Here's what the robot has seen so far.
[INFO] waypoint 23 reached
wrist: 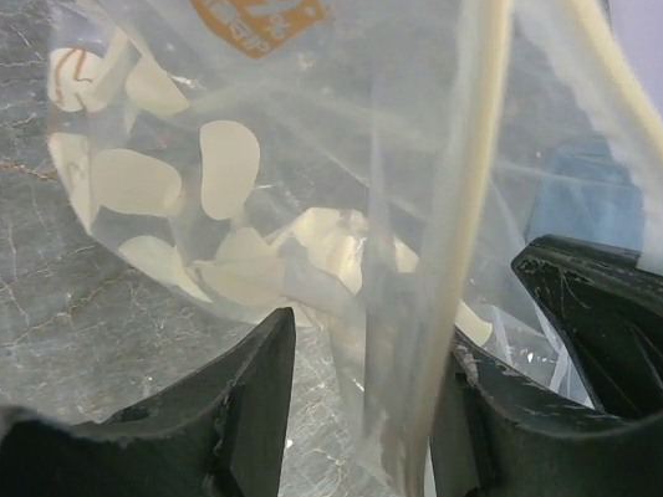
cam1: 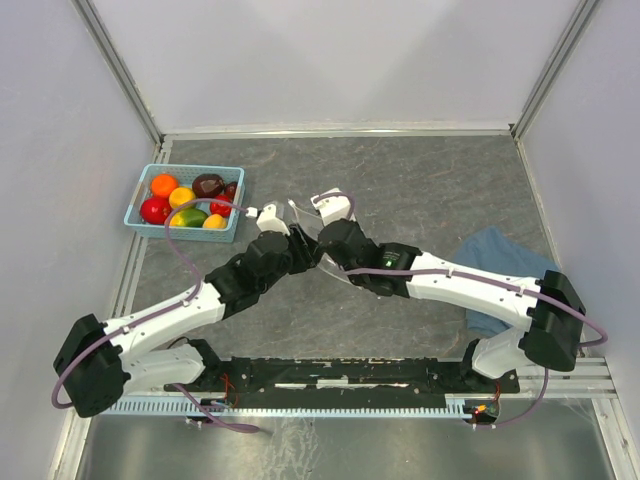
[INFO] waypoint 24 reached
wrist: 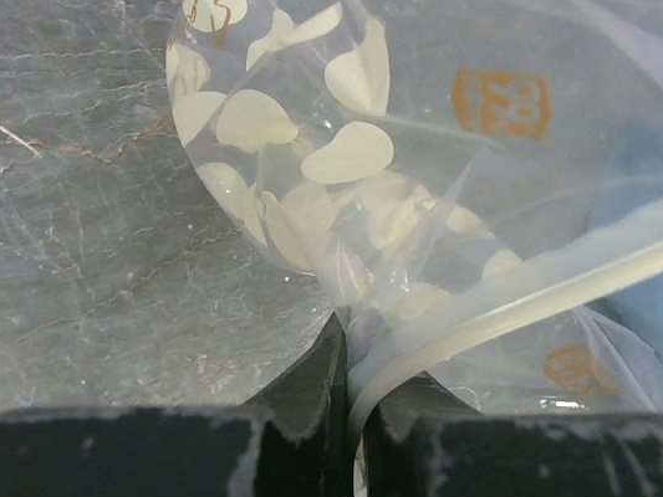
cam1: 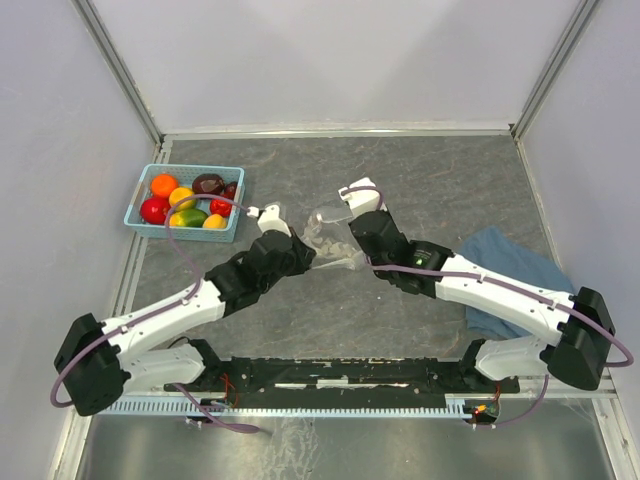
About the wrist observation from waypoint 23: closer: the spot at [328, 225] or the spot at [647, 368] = spot at [647, 368]
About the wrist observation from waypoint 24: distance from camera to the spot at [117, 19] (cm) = 25.7
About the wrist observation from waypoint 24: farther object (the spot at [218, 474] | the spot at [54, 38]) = spot at [54, 38]
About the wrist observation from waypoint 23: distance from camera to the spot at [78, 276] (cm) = 24.3
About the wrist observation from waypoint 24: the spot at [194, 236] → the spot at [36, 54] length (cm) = 11.2
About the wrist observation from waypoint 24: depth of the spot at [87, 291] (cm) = 24.1
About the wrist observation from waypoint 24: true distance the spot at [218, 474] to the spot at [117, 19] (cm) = 28.2
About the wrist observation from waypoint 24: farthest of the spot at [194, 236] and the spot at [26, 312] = spot at [194, 236]
